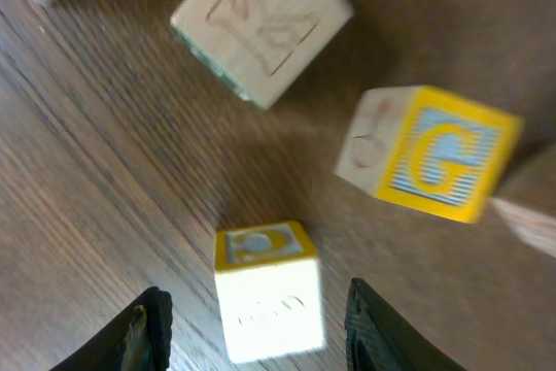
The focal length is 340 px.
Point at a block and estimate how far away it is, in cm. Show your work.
Location: (429, 140)
Opposite edges: (407, 206), (448, 91)
Size in the image = √((448 - 407)² + (206 - 91)²) = 122 px
Physical size ≈ 3.1 cm
Depth = focal length × physical size / size in the image = 340 × 3.1 / 122 = 8.6 cm
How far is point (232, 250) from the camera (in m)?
0.10
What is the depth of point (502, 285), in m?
0.14
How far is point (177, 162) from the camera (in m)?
0.11
